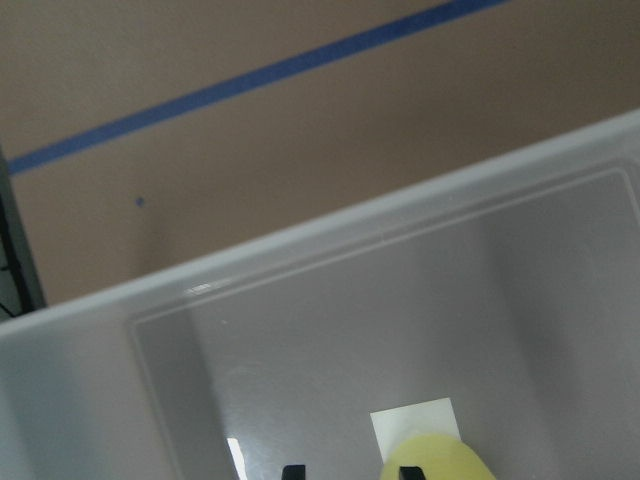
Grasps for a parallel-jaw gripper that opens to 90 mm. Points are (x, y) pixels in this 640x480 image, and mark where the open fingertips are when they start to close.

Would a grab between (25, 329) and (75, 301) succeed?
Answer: No

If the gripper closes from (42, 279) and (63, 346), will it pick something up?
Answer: Yes

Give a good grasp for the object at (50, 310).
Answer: [[43, 293], [62, 336]]

